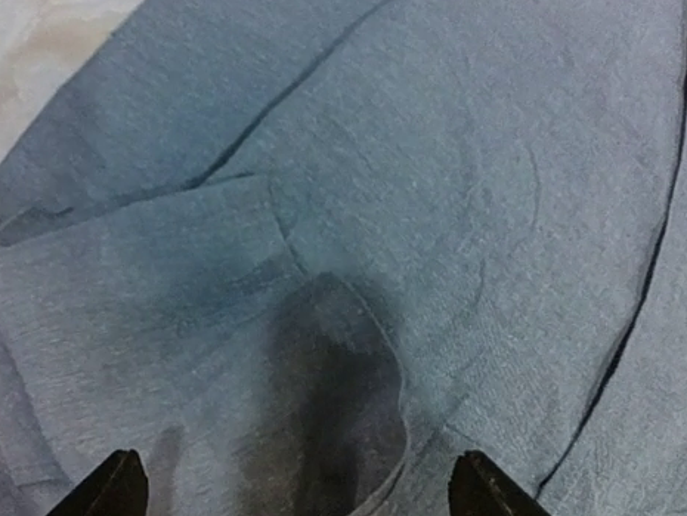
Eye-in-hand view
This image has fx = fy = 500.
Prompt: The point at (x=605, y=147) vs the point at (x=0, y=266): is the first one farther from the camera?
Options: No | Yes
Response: Yes

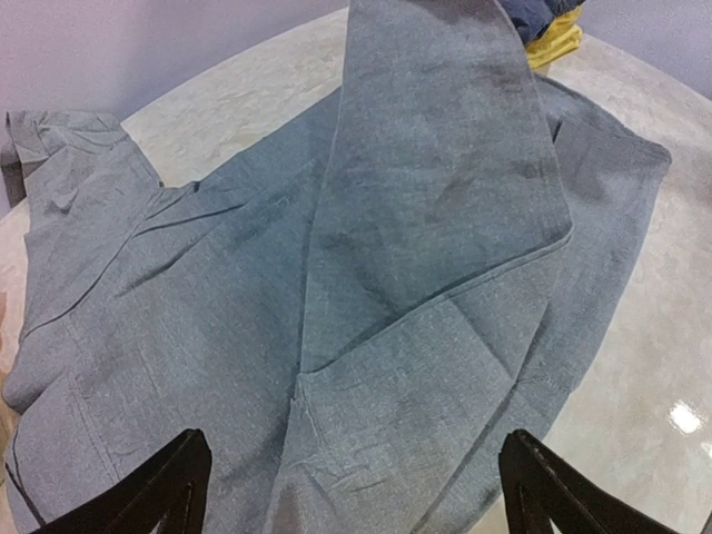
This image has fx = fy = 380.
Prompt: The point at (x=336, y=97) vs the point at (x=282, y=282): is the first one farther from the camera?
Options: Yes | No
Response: Yes

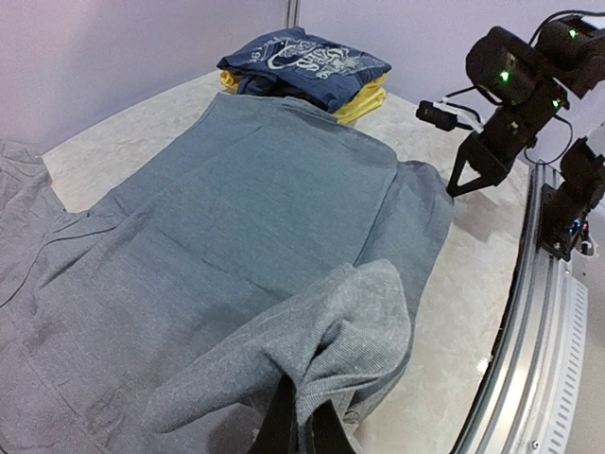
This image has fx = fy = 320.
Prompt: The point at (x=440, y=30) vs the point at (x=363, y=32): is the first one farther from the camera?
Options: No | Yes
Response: No

